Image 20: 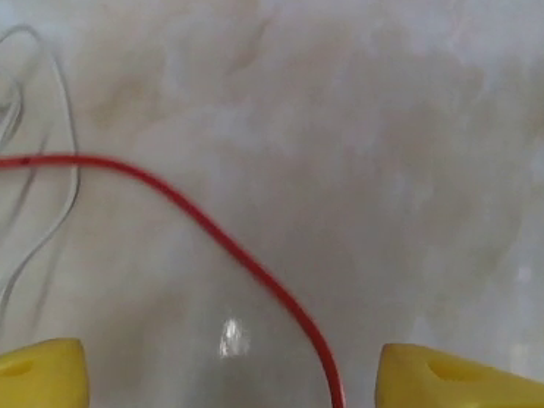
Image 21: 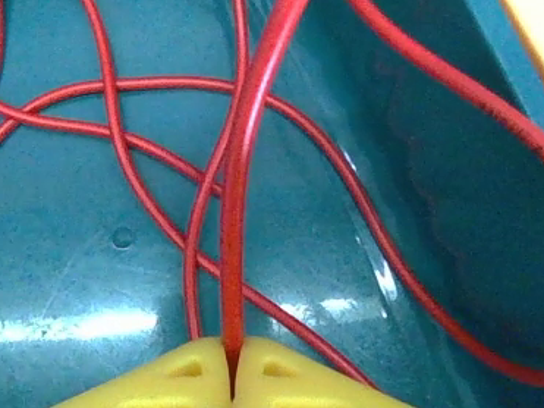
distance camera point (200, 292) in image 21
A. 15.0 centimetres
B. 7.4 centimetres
A. 15.0 centimetres

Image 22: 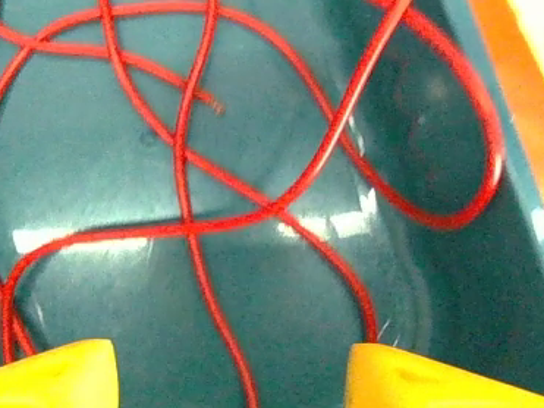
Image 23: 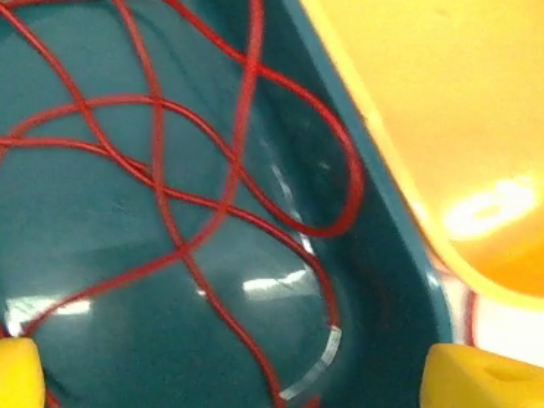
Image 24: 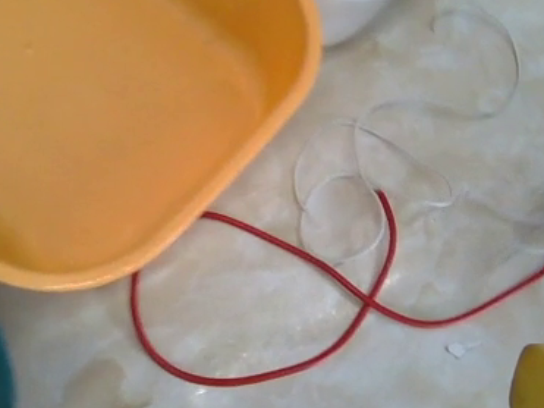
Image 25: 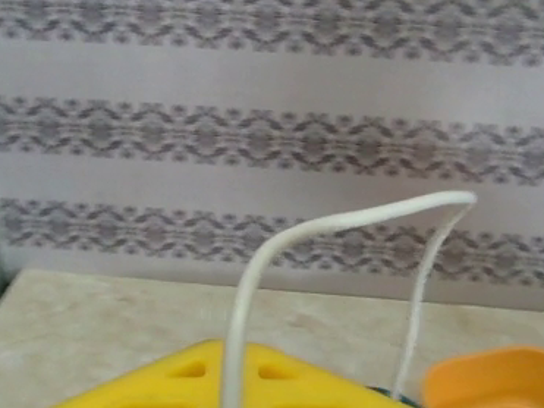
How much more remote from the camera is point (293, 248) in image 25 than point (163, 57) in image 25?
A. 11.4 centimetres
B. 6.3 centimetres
A. 11.4 centimetres

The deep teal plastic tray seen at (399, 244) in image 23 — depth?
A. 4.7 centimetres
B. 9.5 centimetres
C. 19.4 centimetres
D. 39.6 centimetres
C. 19.4 centimetres

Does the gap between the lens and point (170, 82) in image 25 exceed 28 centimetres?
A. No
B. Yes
B. Yes

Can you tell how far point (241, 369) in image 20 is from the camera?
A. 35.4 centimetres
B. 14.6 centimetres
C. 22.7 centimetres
B. 14.6 centimetres

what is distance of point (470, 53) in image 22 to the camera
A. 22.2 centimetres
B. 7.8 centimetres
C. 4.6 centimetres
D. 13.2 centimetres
D. 13.2 centimetres

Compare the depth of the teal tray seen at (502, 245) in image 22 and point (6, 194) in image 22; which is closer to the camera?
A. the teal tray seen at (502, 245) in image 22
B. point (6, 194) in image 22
A. the teal tray seen at (502, 245) in image 22

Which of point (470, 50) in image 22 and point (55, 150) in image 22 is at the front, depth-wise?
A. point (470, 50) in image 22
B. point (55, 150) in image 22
A. point (470, 50) in image 22

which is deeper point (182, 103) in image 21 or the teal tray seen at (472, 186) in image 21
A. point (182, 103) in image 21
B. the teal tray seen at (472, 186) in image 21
A. point (182, 103) in image 21

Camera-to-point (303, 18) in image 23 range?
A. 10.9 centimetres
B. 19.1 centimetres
B. 19.1 centimetres

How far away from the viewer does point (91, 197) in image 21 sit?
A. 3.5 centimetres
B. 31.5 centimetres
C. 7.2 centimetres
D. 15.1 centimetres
D. 15.1 centimetres

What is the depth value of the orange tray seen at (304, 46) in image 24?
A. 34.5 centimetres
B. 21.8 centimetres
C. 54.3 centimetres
B. 21.8 centimetres

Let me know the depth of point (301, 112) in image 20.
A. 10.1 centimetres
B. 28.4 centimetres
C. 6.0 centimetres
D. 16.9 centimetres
D. 16.9 centimetres

